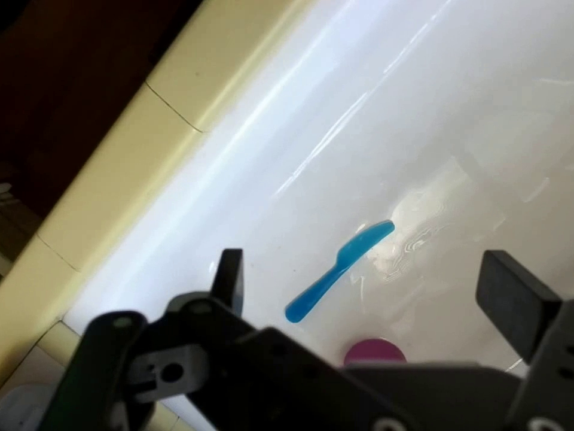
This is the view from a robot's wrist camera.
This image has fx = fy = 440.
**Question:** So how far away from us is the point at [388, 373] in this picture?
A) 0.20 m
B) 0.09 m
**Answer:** B

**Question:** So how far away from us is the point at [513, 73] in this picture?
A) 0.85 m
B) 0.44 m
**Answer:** B

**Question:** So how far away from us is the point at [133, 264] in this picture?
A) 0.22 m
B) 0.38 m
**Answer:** B

